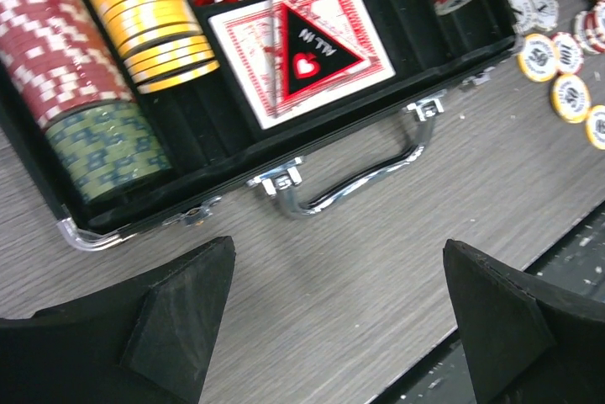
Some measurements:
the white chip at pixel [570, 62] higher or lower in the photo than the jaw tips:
higher
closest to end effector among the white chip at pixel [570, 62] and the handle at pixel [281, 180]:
handle
